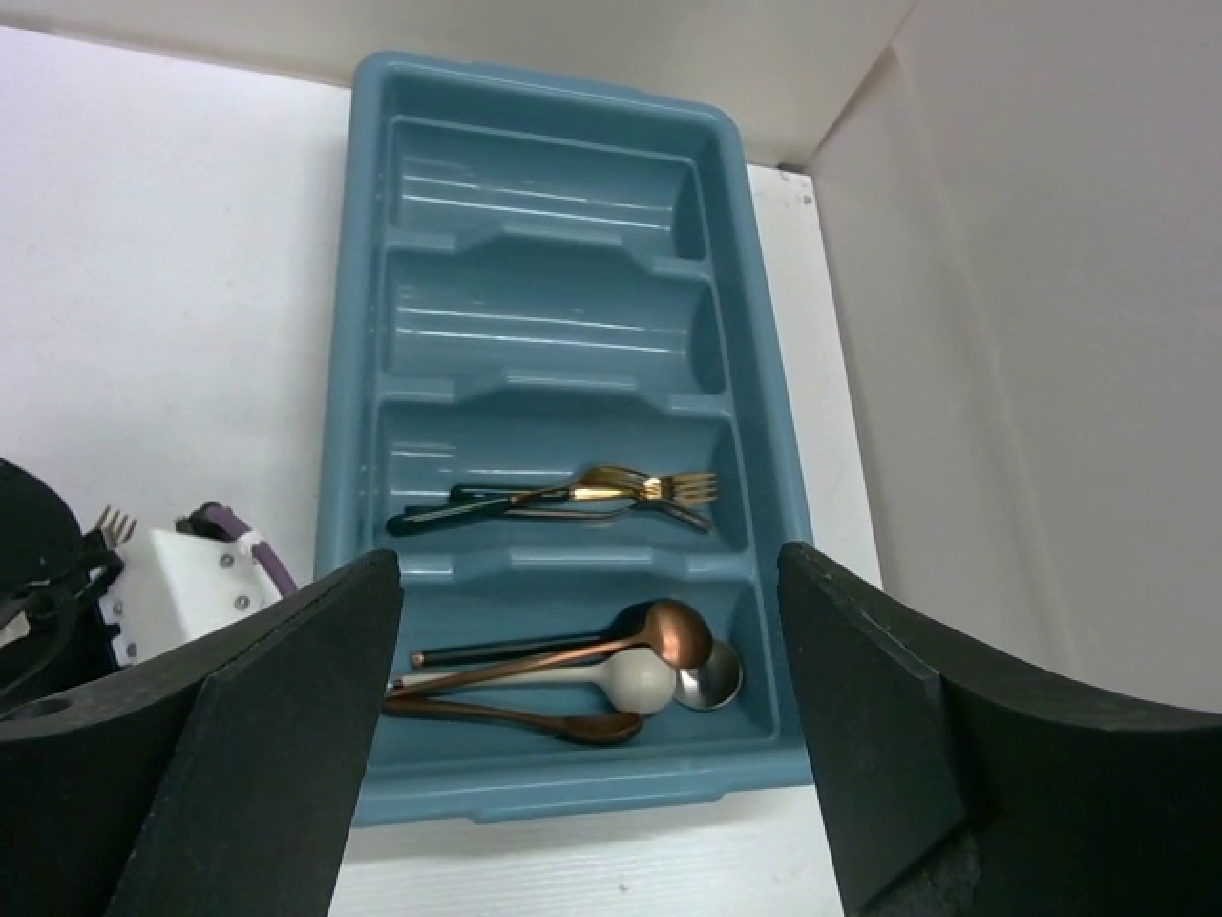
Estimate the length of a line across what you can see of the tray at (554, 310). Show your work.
Real size ~ 29.2 cm
Edges: (325, 439), (793, 439)
Apparent size = 793 - 325 = 468 px
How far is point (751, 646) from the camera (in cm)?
49.7
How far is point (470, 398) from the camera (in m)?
0.494
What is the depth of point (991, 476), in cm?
51.5
